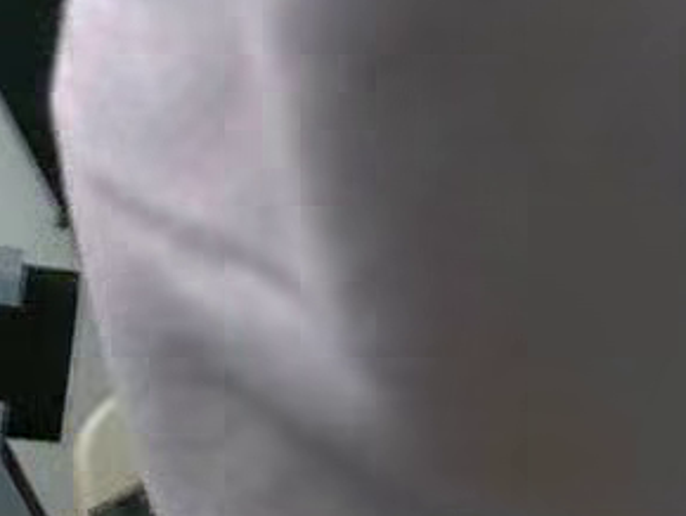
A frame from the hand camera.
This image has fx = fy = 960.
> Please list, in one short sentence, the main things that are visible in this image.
A large pale, blurry surface with soft creases, a broad dark grey area, a black rectangular shape and a cream-coloured curved shape are visible.
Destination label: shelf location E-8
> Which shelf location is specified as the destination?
The specified destination is shelf location E-8.
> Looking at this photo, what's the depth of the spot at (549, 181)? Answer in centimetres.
about 7.3 centimeters
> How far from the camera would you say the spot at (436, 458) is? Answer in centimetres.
about 6.6 centimeters
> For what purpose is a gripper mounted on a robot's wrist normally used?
It is normally used to grasp, hold and move objects.
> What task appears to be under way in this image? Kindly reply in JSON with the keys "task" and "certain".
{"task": "unclear; the camera is very close to a pale, creased surface that resembles fabric", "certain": false}
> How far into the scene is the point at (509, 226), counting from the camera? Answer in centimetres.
about 7.4 centimeters
